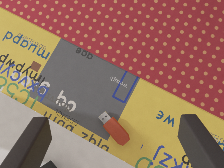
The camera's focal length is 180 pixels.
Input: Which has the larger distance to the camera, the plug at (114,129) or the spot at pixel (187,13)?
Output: the spot at pixel (187,13)
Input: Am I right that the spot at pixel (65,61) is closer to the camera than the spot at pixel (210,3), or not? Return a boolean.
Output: true
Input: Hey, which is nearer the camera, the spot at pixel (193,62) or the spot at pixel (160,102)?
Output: the spot at pixel (160,102)
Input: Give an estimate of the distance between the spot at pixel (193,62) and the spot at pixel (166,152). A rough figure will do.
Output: 73cm
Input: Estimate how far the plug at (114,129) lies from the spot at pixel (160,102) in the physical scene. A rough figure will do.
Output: 7cm
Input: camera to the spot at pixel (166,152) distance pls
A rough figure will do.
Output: 23cm
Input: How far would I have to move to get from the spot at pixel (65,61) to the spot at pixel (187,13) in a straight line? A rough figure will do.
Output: 83cm
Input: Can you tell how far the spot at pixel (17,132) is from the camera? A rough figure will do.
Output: 25cm
